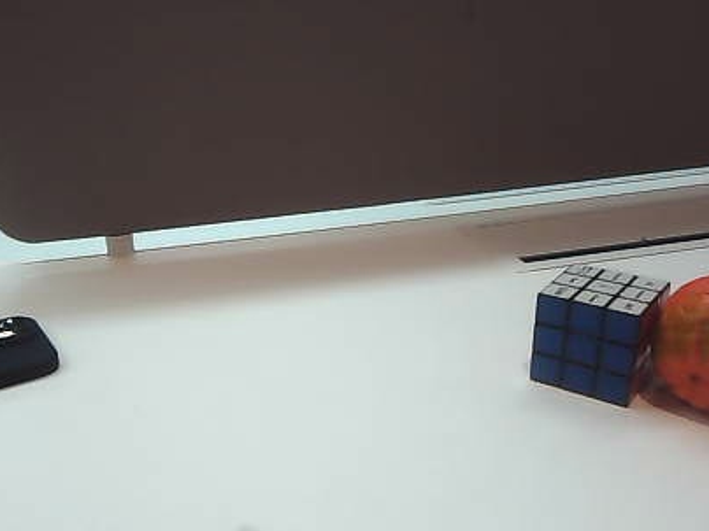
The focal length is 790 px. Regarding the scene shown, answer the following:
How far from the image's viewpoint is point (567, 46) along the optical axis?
0.745 m

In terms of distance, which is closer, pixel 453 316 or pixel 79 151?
pixel 453 316

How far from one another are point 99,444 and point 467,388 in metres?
0.217

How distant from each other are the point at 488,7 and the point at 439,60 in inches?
2.30

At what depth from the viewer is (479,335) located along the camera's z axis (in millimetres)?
544

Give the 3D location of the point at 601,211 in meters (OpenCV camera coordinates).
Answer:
(0.234, -0.051, 0.788)

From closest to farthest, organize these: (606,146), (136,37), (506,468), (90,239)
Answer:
(506,468) → (136,37) → (90,239) → (606,146)

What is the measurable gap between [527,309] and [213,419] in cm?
25.2

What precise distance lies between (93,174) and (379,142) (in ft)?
0.821

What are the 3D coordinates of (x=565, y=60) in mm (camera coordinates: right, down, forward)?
(189, -184, 750)

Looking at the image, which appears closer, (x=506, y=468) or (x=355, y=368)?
(x=506, y=468)

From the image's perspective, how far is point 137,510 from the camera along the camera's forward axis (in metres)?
0.371

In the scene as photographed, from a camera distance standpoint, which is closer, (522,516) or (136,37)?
(522,516)

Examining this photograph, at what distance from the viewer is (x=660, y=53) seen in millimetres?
777

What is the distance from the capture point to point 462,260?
67.3cm

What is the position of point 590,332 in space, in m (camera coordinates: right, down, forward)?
(0.132, 0.038, 0.458)

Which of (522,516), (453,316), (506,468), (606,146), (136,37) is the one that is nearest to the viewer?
(522,516)

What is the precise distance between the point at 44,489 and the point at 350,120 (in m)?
0.426

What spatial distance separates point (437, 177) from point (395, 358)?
28.1 cm

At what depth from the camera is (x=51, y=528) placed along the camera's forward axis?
0.358m

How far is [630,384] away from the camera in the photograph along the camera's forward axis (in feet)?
1.500

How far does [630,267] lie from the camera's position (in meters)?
0.659

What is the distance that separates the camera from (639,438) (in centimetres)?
43.2
